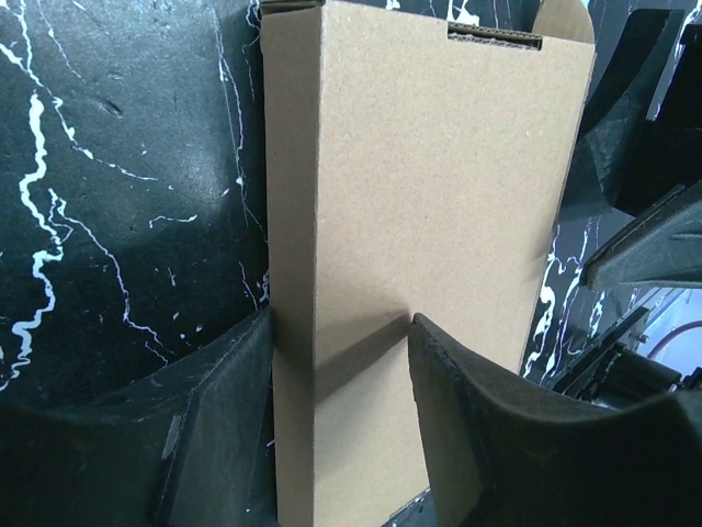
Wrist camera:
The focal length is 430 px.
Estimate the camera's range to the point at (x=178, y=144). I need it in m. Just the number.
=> 0.113
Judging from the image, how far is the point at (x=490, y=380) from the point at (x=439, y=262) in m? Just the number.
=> 0.068
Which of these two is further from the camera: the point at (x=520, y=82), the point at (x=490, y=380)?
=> point at (x=520, y=82)
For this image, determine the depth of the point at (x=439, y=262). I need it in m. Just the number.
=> 0.149
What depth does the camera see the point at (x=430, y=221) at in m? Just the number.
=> 0.138
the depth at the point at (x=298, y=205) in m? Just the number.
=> 0.114
